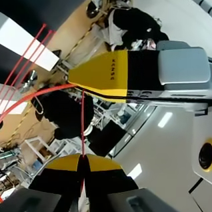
The distance between the lens and the spot at pixel (80,141) is 4.98 m.
The z-distance from the camera to the spot at pixel (9,140) is 2.18 m.
The photo places the spot at pixel (93,15) at a depth of 1.81 m.
